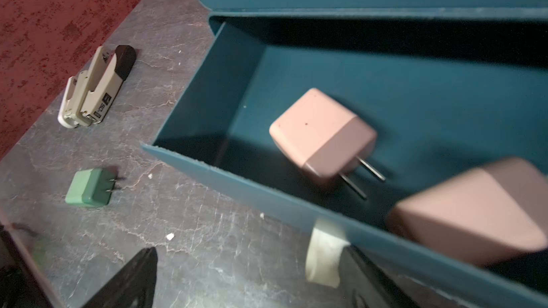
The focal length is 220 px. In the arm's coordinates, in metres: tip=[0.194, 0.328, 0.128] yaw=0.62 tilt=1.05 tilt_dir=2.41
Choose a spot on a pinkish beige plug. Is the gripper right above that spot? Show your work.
Pinkish beige plug: pixel (321, 135)
Going straight down, the gripper lands at: (293, 272)
Gap right in the picture ≈ 0.038 m
Gap up in the picture ≈ 0.060 m
Picture right, in the arm's axes = (cos(yaw), sin(yaw)) = (cos(0.62), sin(0.62)) = (0.814, 0.581)
Picture up, in the arm's axes = (-sin(yaw), cos(yaw)) = (-0.581, 0.814)
Move = gap right × picture right + gap up × picture up = 0.038 × (0.814, 0.581) + 0.060 × (-0.581, 0.814) = (-0.004, 0.071) m
Goal = tip + move = (0.194, 0.328) + (-0.004, 0.071) = (0.190, 0.399) m
Length of the move = √((-0.004)² + 0.071²) = 0.071 m
Lined up (within 0.02 m)? 0.071 ≥ 0.02, so no
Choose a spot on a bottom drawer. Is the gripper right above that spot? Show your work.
Bottom drawer: pixel (459, 89)
Going straight down, the gripper lands at: (293, 272)
Gap right in the picture ≈ 0.114 m
Gap up in the picture ≈ 0.078 m
Picture right, in the arm's axes = (cos(yaw), sin(yaw)) = (cos(0.62), sin(0.62)) = (0.814, 0.581)
Picture up, in the arm's axes = (-sin(yaw), cos(yaw)) = (-0.581, 0.814)
Move = gap right × picture right + gap up × picture up = 0.114 × (0.814, 0.581) + 0.078 × (-0.581, 0.814) = (0.047, 0.130) m
Goal = tip + move = (0.194, 0.328) + (0.047, 0.130) = (0.241, 0.458) m
Length of the move = √(0.047² + 0.130²) = 0.138 m
Lined up (within 0.02 m)? 0.138 ≥ 0.02, so no
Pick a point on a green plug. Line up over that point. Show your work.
Green plug: pixel (91, 185)
Going straight down, the gripper lands at: (293, 272)
Gap right in the picture ≈ -0.231 m
Gap up in the picture ≈ 0.084 m
Picture right, in the arm's axes = (cos(yaw), sin(yaw)) = (cos(0.62), sin(0.62)) = (0.814, 0.581)
Picture up, in the arm's axes = (-sin(yaw), cos(yaw)) = (-0.581, 0.814)
Move = gap right × picture right + gap up × picture up = -0.231 × (0.814, 0.581) + 0.084 × (-0.581, 0.814) = (-0.237, -0.066) m
Goal = tip + move = (0.194, 0.328) + (-0.237, -0.066) = (-0.043, 0.262) m
Length of the move = √((-0.237)² + (-0.066)²) = 0.246 m
Lined up before moving (within 0.02 m)? 0.246 ≥ 0.02, so no
